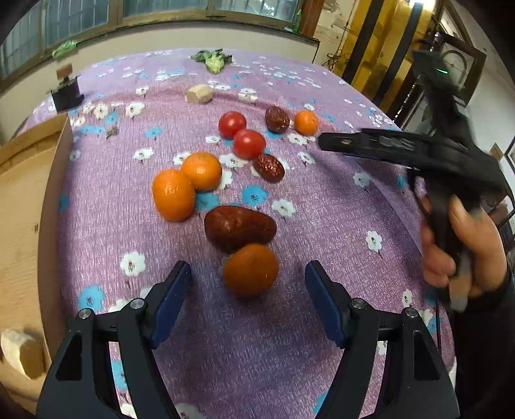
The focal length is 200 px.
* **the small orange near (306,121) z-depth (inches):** 8.9
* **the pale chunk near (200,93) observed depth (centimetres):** 22.2
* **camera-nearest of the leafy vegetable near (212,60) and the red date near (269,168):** red date
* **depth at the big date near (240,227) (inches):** 4.7
